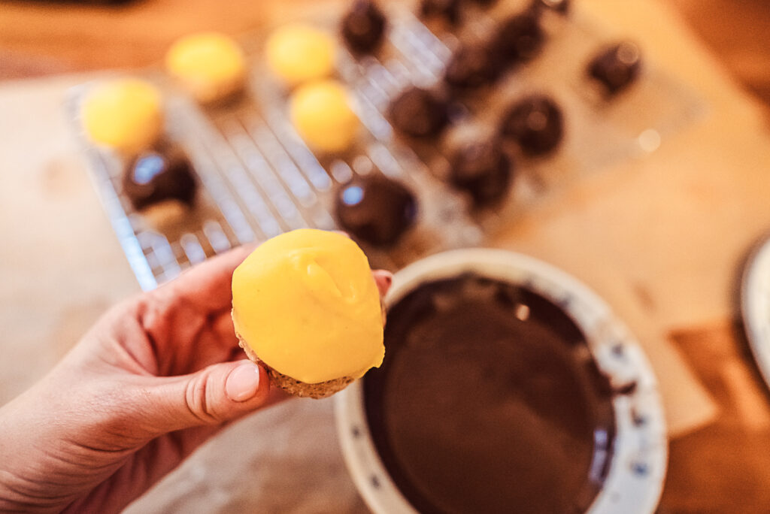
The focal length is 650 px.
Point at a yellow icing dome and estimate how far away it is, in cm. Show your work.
Position in the image: (310, 307)
Opposite edges: (256, 250), (368, 368)
Size in the image = √((368 − 256)² + (368 − 250)²) = 163 px
Physical size ≈ 5.3 cm
Distance = focal length × physical size / size in the image = 650 × 5.3 / 163 = 21.1 cm
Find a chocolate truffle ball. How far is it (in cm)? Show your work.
Position in the image: (376, 210)
Opposite edges: (335, 201), (416, 217)
Size in the image = √((416 − 335)² + (217 − 201)²) = 83 px
Physical size ≈ 4.2 cm
Distance = focal length × physical size / size in the image = 650 × 4.2 / 83 = 32.9 cm
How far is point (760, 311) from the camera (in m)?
0.31
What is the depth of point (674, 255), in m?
0.36
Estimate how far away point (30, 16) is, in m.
0.42
